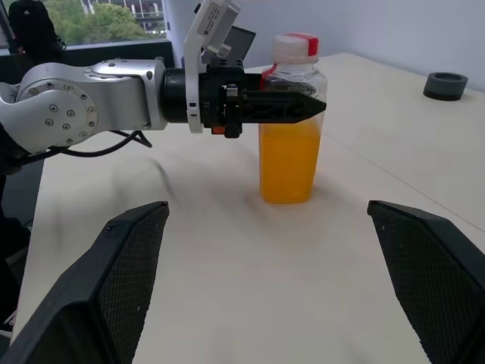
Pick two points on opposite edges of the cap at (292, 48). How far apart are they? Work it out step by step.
Physical span ≈ 3.6 cm
Opposite edges: (273, 48), (317, 48)
Apparent span = 317 − 273 = 44 px
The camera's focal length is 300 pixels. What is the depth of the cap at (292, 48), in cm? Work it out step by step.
Distance = focal length × physical span / apparent span = 300 × 3.6 / 44 = 24.5 cm
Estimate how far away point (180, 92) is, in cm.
25.3
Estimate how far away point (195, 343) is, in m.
0.21
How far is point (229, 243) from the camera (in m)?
0.29
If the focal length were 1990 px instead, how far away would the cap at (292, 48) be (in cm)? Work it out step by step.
Distance = focal length × physical span / apparent span = 1990 × 3.6 / 44 = 162.8 cm
